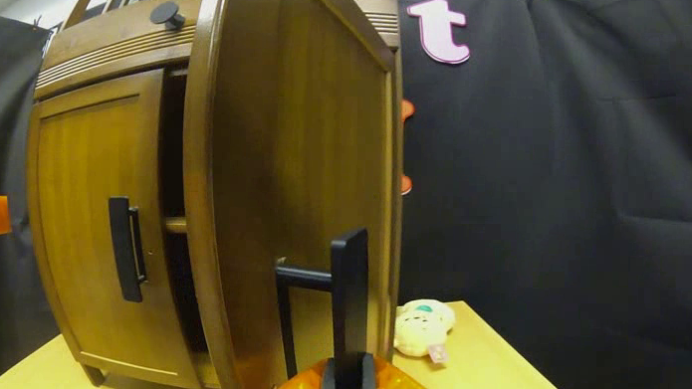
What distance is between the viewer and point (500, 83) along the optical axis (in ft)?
3.181

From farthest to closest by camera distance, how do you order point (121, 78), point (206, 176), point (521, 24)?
1. point (521, 24)
2. point (121, 78)
3. point (206, 176)

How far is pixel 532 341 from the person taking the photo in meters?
0.941

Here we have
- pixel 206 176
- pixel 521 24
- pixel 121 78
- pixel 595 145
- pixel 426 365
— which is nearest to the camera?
pixel 206 176

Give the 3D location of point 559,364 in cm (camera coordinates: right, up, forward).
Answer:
(75.9, -65.3, 77.5)

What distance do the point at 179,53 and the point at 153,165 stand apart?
0.558ft

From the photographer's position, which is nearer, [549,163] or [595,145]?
[595,145]

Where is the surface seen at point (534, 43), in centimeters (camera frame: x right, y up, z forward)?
(72.2, 69.0, 94.8)

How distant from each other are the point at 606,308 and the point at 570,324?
0.563 ft

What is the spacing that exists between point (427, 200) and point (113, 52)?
37.89 inches

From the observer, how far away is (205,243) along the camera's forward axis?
118mm

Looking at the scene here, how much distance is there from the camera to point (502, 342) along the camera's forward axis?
2.259ft

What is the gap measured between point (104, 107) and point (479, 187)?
3.405 ft

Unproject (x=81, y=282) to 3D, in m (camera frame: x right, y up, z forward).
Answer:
(-0.402, -0.137, 0.338)

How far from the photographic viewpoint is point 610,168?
71.6 centimetres

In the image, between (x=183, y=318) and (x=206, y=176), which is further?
(x=183, y=318)

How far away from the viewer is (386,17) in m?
0.360

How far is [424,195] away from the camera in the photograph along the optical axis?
40.35 inches

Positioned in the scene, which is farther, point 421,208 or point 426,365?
point 421,208

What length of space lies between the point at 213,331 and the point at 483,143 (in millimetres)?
1051

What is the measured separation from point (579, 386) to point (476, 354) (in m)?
0.525

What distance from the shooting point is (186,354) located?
0.368 metres

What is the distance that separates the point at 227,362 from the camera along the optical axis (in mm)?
123
